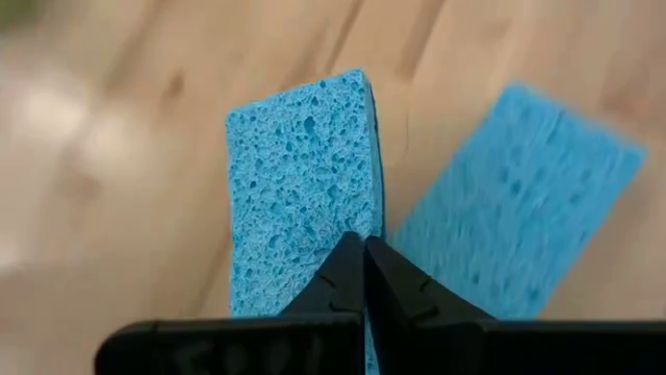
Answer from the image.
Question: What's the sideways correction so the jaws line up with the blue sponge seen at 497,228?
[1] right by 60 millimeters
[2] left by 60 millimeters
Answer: [1]

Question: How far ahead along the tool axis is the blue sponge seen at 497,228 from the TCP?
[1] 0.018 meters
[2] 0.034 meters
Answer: [2]

